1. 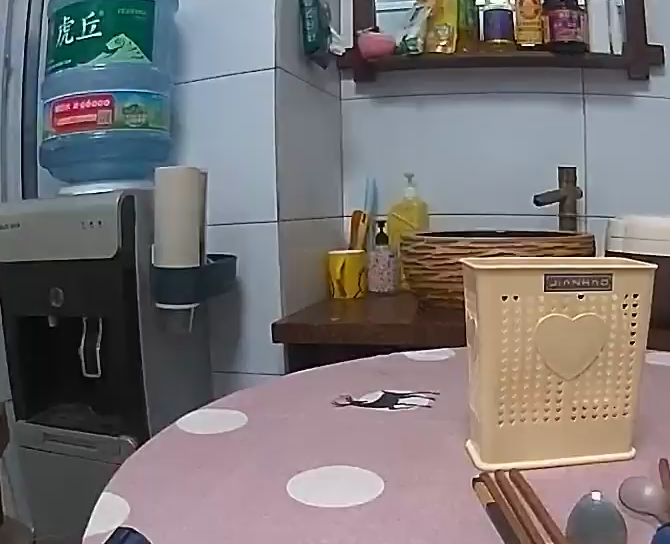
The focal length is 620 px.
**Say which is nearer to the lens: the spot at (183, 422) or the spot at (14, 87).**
the spot at (183, 422)

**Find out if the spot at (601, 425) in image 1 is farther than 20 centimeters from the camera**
yes

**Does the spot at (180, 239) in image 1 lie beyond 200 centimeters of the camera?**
no

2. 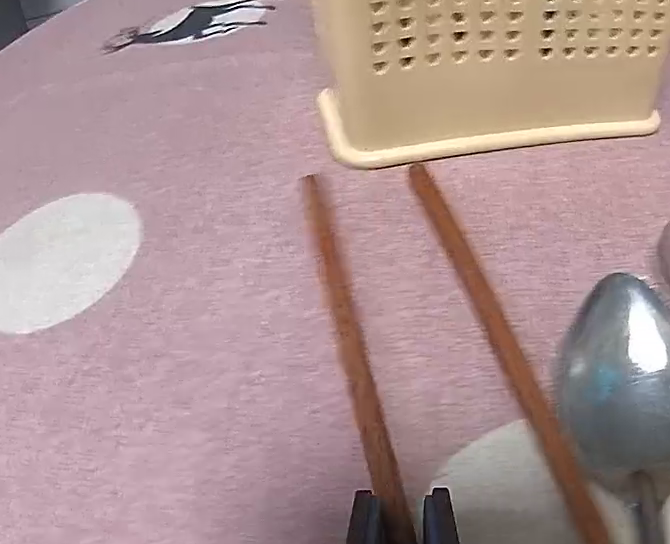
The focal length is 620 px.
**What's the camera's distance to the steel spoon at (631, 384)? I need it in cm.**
roughly 12.2 centimeters

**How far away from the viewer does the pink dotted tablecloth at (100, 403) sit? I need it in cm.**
roughly 15.5 centimeters

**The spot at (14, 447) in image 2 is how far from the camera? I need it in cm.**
roughly 14.7 centimeters

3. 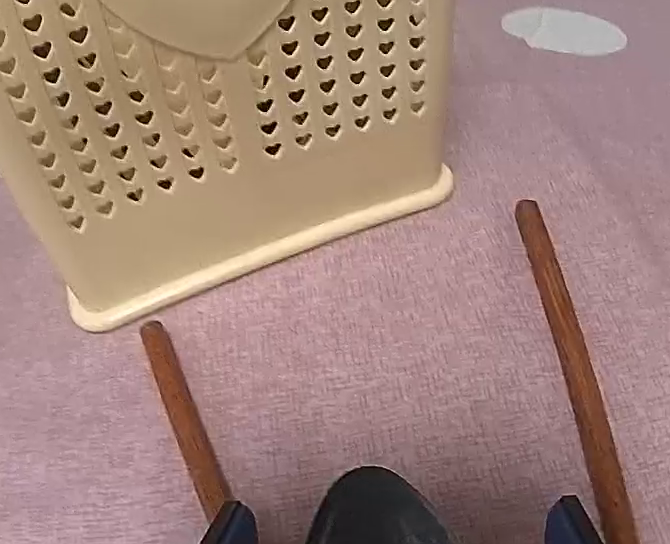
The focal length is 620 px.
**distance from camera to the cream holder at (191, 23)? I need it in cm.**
roughly 13.1 centimeters

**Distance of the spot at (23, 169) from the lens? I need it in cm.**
roughly 13.8 centimeters

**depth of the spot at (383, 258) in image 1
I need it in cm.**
roughly 136.6 centimeters

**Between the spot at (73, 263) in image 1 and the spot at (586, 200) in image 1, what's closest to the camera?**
the spot at (73, 263) in image 1

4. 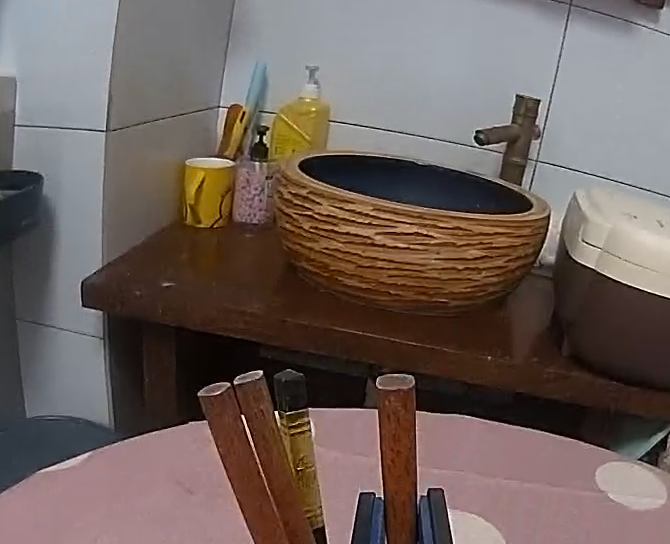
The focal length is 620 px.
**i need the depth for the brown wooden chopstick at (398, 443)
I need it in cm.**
roughly 10.6 centimeters

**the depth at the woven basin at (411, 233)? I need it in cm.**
roughly 68.9 centimeters

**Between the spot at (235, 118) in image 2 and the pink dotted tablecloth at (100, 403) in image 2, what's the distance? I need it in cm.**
roughly 14.0 centimeters

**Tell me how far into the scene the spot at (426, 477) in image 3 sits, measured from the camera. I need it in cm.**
roughly 13.3 centimeters

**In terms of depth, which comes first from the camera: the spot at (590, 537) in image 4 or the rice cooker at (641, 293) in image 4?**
the spot at (590, 537) in image 4

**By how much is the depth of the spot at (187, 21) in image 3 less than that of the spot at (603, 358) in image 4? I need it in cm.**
52.9 centimeters

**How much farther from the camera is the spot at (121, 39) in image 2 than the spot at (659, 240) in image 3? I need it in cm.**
16.6 centimeters

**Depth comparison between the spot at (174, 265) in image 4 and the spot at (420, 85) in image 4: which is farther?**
the spot at (420, 85) in image 4

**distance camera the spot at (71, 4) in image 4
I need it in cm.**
roughly 70.1 centimeters

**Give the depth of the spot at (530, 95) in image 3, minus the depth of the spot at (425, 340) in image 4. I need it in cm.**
-44.8 centimeters

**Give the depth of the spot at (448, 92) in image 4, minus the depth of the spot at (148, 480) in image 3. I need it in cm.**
89.9 centimeters

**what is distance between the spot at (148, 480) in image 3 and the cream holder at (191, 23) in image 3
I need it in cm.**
roughly 10.9 centimeters

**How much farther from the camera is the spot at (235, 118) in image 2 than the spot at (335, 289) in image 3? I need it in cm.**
7.2 centimeters

